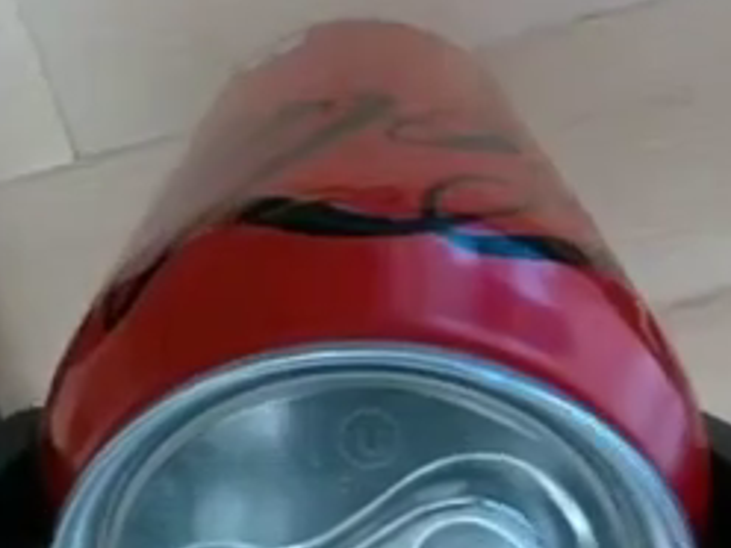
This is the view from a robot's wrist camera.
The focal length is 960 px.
* **pixel of the red can:** (366, 520)
* **pixel (532, 381) ↔ pixel (608, 449) distance:** 0.9 centimeters.
* **estimated depth of pixel (440, 151):** 9.6 centimeters.
